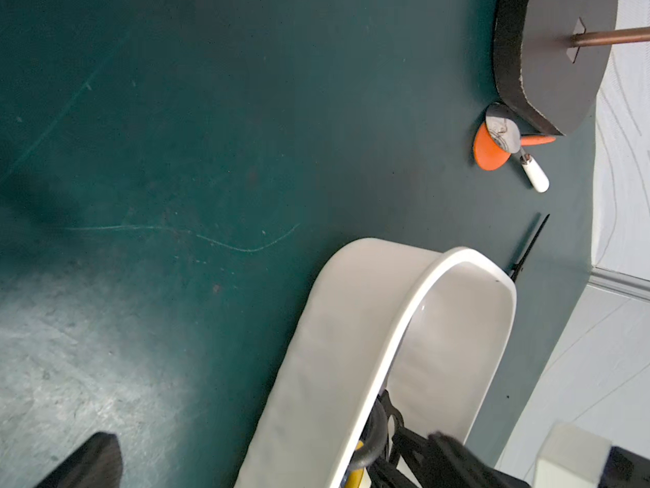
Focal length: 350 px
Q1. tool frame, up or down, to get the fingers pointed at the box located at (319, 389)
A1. down

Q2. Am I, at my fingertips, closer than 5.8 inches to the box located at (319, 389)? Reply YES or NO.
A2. YES

